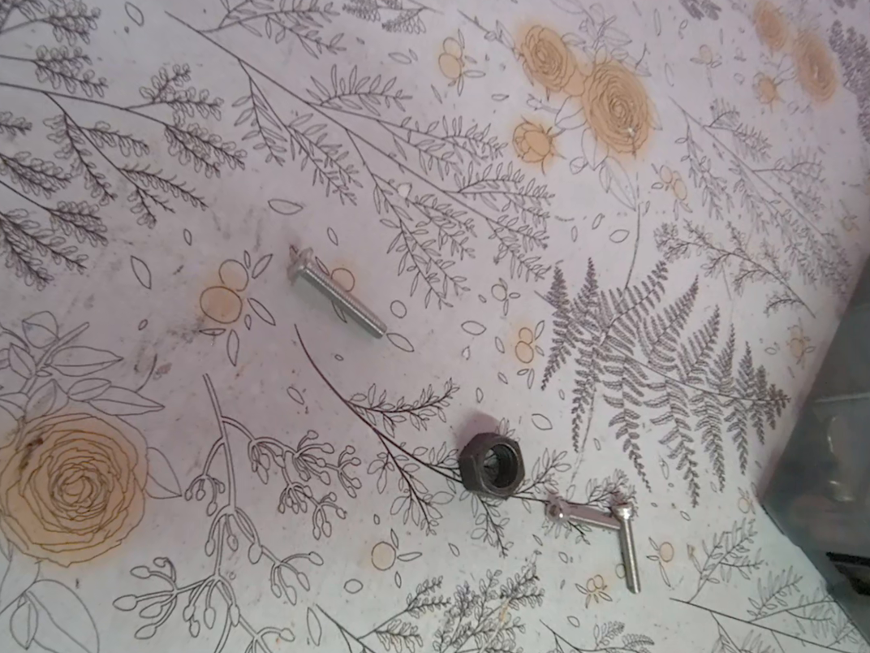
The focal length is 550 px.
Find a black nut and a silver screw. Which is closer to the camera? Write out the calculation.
Black nut: pixel (490, 461), depth ≈ 20.3 cm
Silver screw: pixel (306, 269), depth ≈ 17.8 cm
Comparison: 17.8 < 20.3
Closer to the camera: silver screw
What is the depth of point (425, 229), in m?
0.204
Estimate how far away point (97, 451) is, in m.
0.155
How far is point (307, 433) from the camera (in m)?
0.179
